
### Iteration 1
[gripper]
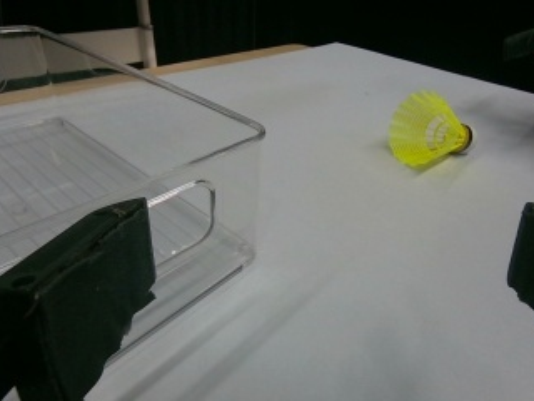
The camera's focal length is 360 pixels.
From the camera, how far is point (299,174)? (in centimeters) About 28.8 centimetres

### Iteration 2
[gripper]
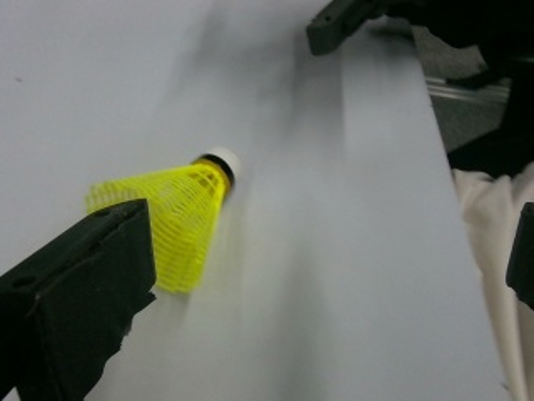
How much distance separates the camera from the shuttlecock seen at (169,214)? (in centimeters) About 17.5 centimetres

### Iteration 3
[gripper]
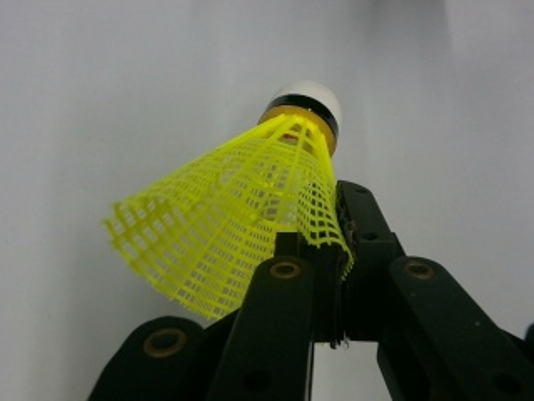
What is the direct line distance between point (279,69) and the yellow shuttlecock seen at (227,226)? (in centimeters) About 10.1 centimetres
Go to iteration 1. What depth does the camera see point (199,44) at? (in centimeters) About 115.9 centimetres
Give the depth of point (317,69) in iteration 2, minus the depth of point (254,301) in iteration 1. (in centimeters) 11.4 centimetres

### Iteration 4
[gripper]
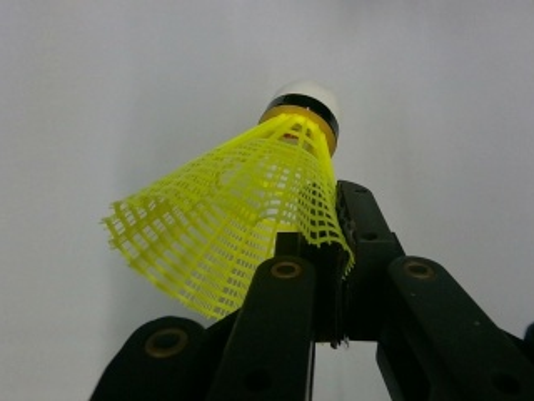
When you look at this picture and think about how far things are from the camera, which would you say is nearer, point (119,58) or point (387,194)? Point (387,194)
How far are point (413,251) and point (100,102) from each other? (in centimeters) About 23.6 centimetres
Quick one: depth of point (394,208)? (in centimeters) About 23.0 centimetres

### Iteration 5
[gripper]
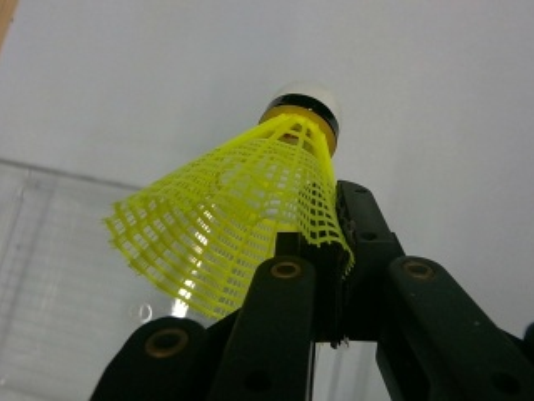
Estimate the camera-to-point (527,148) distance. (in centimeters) About 24.2 centimetres
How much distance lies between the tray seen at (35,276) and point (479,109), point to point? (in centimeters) About 35.3 centimetres
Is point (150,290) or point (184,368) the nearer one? Point (184,368)
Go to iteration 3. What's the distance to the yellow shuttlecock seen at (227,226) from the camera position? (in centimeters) About 11.5 centimetres
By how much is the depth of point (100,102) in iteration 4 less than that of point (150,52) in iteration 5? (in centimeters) 4.0 centimetres
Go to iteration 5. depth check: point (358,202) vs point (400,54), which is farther Point (400,54)
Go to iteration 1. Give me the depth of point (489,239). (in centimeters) About 23.4 centimetres
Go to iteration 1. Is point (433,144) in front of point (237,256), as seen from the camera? Nope
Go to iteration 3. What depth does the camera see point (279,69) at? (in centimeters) About 18.1 centimetres
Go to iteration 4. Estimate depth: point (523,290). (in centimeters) About 21.2 centimetres
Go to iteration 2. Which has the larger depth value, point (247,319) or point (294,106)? Point (294,106)
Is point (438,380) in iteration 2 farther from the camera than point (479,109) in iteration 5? Nope
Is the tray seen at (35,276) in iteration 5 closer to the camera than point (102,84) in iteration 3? Nope
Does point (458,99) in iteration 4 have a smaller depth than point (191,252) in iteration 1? Nope
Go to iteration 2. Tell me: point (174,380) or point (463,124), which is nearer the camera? Point (174,380)
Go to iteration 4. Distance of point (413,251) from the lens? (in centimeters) About 22.4 centimetres
